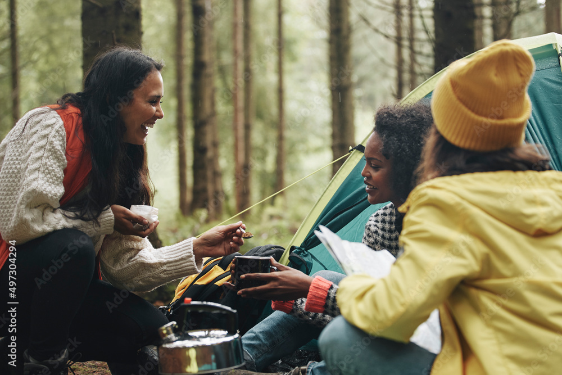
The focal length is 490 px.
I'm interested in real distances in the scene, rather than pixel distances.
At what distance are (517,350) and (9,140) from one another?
203 centimetres

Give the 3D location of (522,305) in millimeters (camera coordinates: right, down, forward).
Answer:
(659, 322, 1328)

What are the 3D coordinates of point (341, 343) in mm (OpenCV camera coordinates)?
(191, 489, 1524)

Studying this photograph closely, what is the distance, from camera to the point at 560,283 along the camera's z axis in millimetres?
1332

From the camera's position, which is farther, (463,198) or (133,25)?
(133,25)

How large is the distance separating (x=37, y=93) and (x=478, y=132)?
10.6 metres

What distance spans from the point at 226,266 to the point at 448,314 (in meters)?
1.42

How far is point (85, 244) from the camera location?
1992mm

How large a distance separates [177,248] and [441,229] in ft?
4.65

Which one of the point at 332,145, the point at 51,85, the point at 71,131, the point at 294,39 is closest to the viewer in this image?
the point at 71,131

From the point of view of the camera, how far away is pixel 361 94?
18422 millimetres

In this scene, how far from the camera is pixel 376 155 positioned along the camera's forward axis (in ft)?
7.80

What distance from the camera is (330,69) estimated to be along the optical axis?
7.52 metres

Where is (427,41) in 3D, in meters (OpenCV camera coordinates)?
(1.46, -1.45, 4.84)

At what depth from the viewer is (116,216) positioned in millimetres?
2178

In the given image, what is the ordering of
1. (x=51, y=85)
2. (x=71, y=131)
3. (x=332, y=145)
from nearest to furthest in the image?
(x=71, y=131) < (x=332, y=145) < (x=51, y=85)

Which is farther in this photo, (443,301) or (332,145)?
(332,145)

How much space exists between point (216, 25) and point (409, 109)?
11.5 m

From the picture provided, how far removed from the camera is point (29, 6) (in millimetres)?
9609

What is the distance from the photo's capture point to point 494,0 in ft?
18.0

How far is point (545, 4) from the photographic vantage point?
20.9 ft

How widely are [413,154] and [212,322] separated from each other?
4.20 ft

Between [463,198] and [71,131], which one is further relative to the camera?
[71,131]
